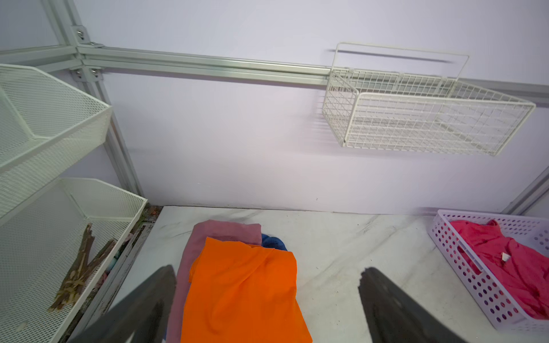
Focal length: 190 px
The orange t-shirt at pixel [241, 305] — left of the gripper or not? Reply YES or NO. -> YES
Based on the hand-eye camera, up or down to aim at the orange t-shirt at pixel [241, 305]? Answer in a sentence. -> It has to go down to point at the orange t-shirt at pixel [241, 305].
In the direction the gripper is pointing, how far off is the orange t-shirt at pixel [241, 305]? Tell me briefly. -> 5.2in from the fingertips.
